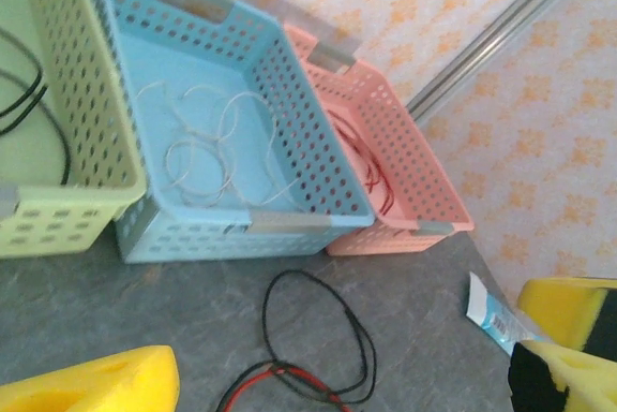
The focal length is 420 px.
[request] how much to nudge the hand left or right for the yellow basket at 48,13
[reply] Approximately 24.4 cm left.
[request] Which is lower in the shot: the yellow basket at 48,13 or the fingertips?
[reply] In the shot, the fingertips appear lower than the yellow basket at 48,13.
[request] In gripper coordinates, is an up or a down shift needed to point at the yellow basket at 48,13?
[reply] The gripper should go up.
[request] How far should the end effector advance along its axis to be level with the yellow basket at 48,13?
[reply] 30.7 cm from the fingertips.
